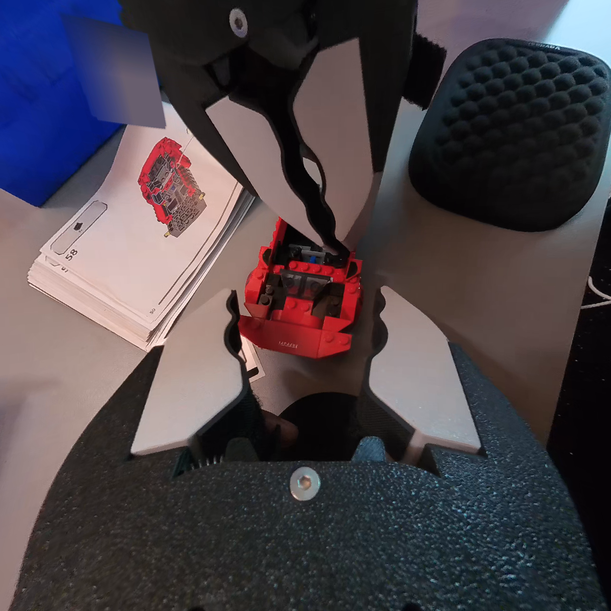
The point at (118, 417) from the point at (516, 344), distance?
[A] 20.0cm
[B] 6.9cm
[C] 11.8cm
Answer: A
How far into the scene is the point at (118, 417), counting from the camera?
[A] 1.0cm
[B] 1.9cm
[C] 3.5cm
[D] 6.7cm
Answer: D
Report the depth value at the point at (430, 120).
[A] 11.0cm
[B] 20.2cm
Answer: B
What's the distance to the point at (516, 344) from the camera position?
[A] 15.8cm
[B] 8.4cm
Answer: A
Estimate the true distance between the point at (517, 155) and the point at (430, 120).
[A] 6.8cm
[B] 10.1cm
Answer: A
